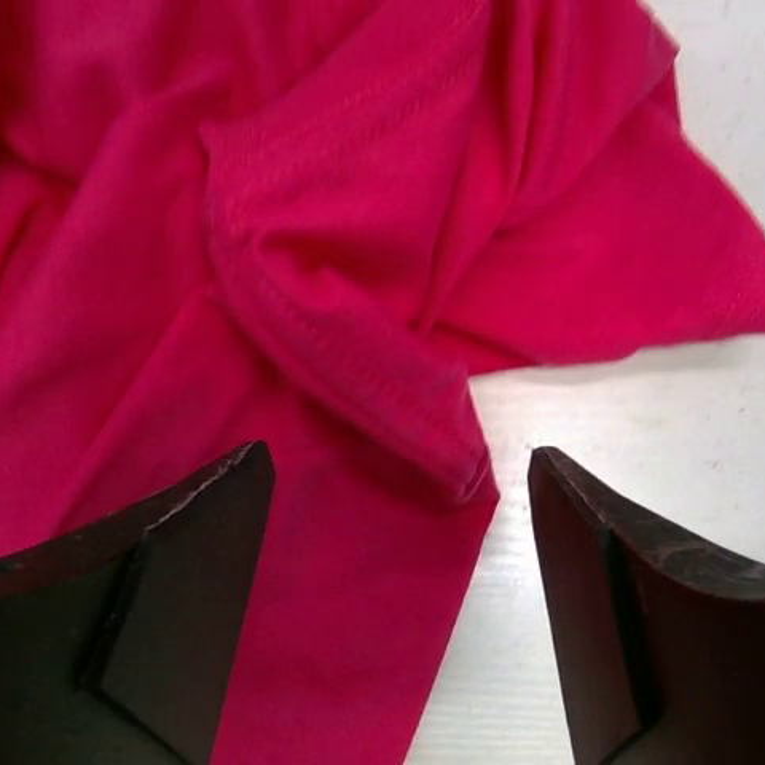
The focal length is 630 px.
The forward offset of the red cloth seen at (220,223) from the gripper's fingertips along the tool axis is 3.0 centimetres.
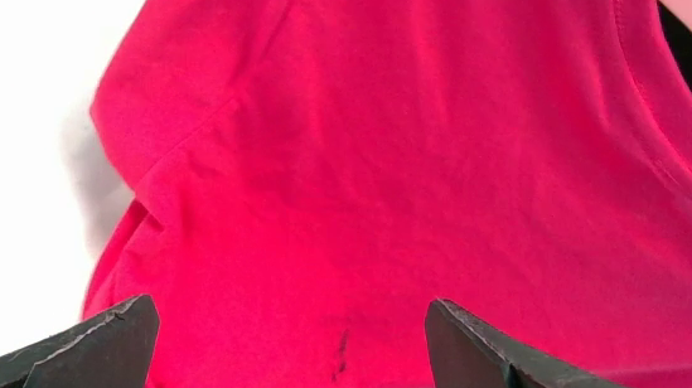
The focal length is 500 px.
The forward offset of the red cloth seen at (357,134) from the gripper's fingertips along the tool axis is 15.4 centimetres.
